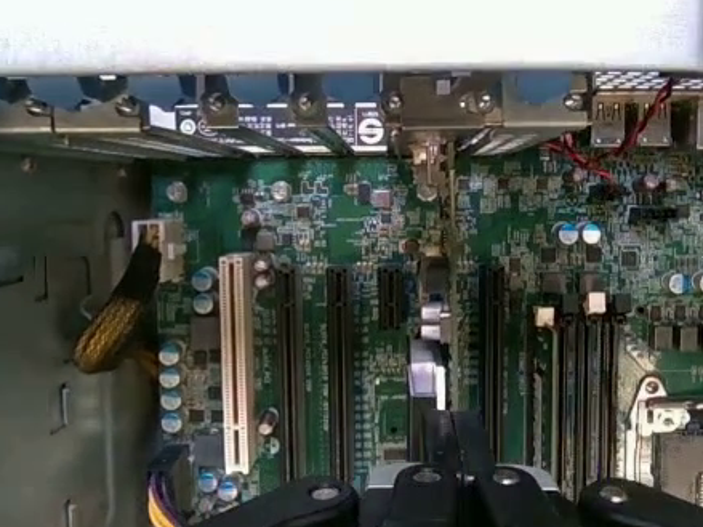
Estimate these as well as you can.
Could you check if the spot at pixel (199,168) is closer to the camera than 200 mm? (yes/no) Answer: no
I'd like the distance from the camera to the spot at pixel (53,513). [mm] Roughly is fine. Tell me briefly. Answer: Depth: 203 mm.
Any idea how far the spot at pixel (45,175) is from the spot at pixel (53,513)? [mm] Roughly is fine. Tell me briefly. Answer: Somewhere around 103 mm.
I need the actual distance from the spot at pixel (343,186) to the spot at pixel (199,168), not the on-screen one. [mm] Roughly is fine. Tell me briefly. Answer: roughly 58 mm
